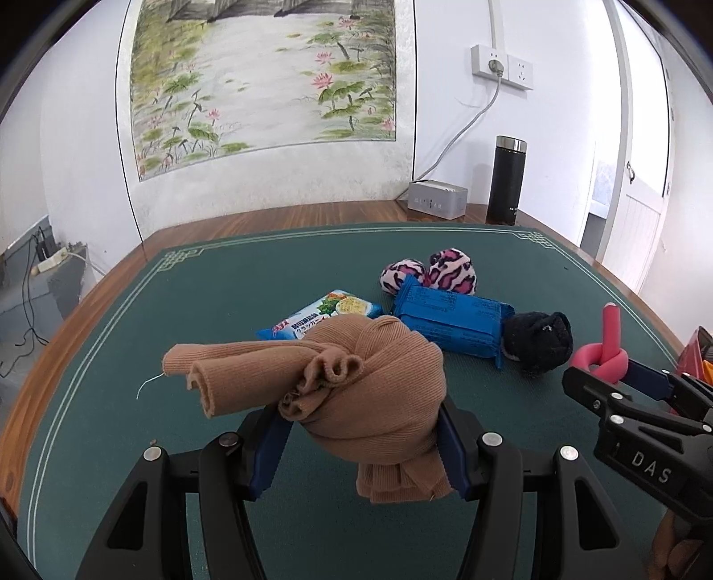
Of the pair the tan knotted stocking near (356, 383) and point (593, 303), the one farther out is point (593, 303).
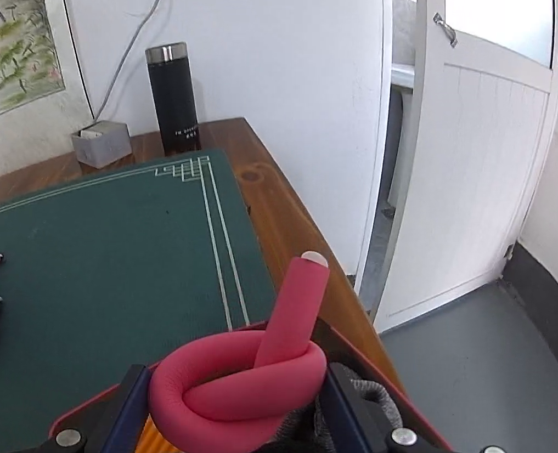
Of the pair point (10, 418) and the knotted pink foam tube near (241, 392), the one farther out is point (10, 418).
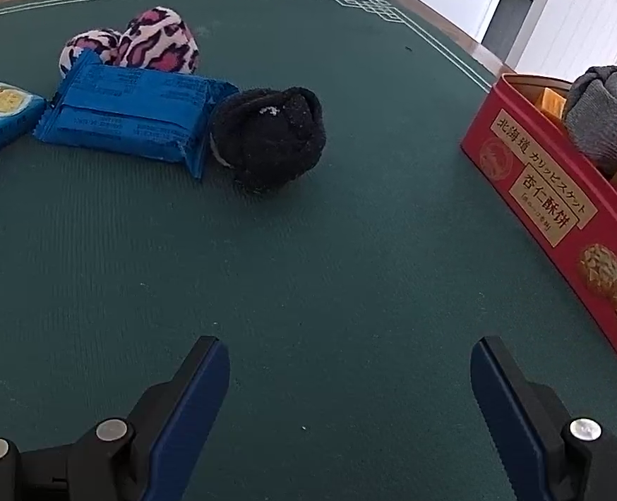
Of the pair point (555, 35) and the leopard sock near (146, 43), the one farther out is point (555, 35).
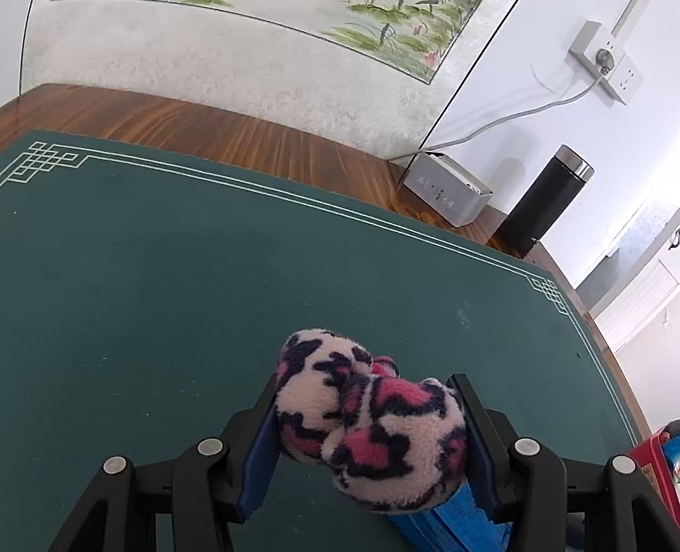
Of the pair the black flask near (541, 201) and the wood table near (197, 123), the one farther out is the black flask.
